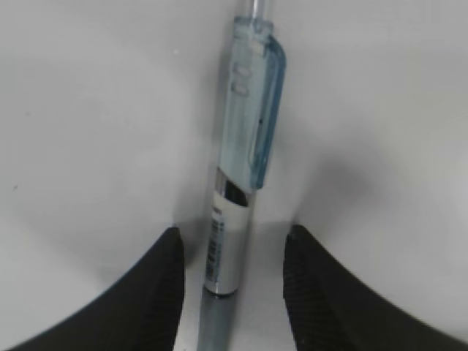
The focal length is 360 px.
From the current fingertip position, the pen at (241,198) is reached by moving 0.3cm to the right, 1.8cm up and 0.6cm back.
